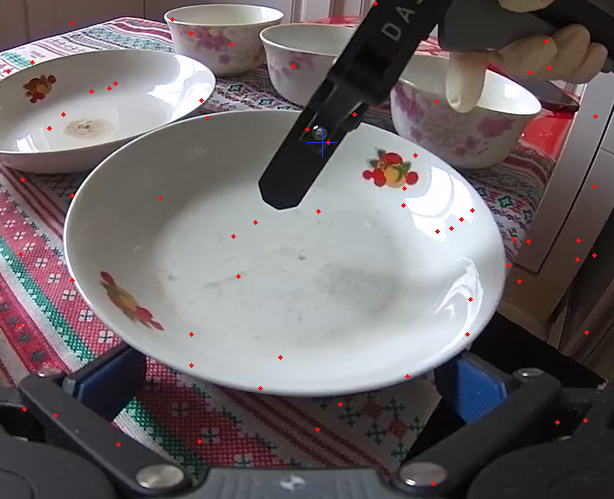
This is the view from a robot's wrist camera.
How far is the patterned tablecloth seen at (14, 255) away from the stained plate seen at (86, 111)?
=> about 0.162 m
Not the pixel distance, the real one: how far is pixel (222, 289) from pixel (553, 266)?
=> about 0.896 m
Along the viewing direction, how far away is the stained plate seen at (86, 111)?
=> about 0.300 m
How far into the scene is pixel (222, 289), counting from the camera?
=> about 0.171 m
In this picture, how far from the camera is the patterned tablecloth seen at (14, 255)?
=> about 0.182 m
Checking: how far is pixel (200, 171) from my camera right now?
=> about 0.208 m
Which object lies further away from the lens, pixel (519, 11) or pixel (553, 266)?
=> pixel (553, 266)
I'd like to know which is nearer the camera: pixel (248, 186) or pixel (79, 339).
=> pixel (79, 339)
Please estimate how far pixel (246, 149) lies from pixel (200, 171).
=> about 0.027 m
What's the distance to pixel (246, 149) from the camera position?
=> about 0.221 m
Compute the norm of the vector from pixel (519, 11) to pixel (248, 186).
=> about 0.152 m
